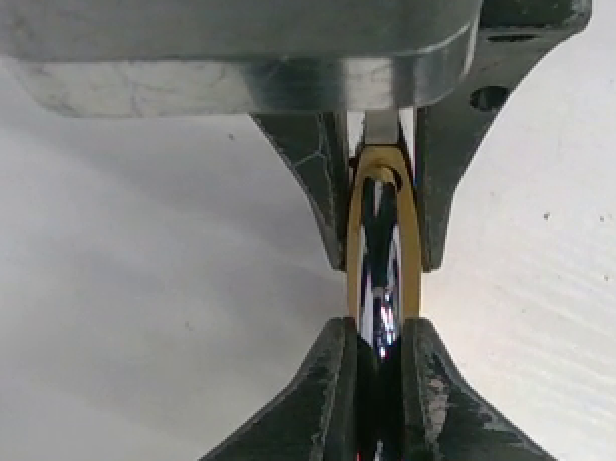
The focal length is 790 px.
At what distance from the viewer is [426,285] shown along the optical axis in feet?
0.81

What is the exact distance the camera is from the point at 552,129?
0.924ft

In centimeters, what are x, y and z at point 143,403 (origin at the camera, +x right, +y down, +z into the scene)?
(-4.5, 4.8, 22.4)

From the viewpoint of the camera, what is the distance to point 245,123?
276 mm

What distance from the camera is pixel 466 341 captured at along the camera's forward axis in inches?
9.33

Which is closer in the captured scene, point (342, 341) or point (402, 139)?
point (342, 341)

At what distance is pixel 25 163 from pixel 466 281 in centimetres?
14.8

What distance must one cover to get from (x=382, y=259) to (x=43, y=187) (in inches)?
6.03

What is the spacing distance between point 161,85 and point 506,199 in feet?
0.70

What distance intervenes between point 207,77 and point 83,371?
0.18 metres

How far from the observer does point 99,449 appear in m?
0.22

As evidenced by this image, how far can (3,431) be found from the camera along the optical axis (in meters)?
0.22

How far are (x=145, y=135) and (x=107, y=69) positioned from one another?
0.21 meters

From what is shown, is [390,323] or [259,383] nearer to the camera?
[390,323]

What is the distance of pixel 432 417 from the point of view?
0.09 meters

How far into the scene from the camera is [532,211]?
263mm

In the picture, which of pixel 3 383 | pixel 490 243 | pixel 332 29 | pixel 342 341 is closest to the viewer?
pixel 332 29

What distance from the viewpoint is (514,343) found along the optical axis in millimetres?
237

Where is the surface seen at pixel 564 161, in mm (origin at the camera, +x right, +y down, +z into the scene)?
(93, -25, 275)

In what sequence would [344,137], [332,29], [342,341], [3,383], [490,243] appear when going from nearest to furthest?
[332,29] < [342,341] < [344,137] < [3,383] < [490,243]

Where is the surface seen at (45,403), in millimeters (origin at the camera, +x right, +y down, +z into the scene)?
(-71, 48, 223)

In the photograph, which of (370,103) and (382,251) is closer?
(370,103)

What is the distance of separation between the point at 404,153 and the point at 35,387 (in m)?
0.12
